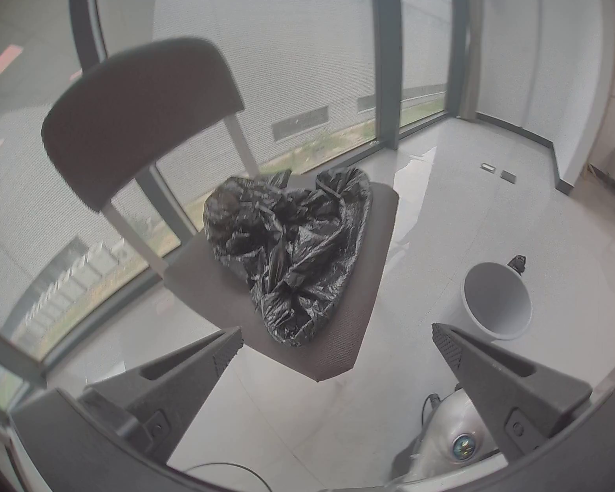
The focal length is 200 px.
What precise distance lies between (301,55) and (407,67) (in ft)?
3.419

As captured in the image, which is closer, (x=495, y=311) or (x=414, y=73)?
(x=495, y=311)

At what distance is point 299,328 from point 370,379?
0.472 m

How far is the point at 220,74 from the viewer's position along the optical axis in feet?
1.091

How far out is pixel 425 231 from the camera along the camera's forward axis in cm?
83.9

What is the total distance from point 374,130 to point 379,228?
1.389 m

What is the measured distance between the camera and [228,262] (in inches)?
11.18

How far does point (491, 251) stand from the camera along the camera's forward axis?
69.2cm

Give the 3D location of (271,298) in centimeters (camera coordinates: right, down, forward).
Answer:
(-4.1, 6.1, 23.2)

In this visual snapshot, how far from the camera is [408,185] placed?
42.12 inches

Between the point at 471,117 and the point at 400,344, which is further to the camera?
the point at 471,117

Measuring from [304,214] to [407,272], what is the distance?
58.8 cm

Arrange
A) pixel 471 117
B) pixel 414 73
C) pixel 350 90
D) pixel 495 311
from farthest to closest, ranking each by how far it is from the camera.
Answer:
pixel 471 117 → pixel 414 73 → pixel 350 90 → pixel 495 311

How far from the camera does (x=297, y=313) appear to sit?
236 millimetres

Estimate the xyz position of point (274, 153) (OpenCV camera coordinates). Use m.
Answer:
(-0.180, -0.478, 0.995)

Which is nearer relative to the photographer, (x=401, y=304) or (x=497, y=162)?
(x=401, y=304)

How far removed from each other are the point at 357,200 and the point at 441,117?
240.3 centimetres

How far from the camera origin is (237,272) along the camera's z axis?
0.282m

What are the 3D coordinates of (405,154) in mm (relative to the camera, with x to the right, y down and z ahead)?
(721, -672, 1306)

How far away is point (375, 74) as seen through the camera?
3.447 ft

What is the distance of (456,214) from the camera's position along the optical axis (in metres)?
0.867

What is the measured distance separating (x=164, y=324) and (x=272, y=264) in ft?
2.584

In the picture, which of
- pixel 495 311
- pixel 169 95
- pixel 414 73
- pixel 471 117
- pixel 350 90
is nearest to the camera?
pixel 169 95
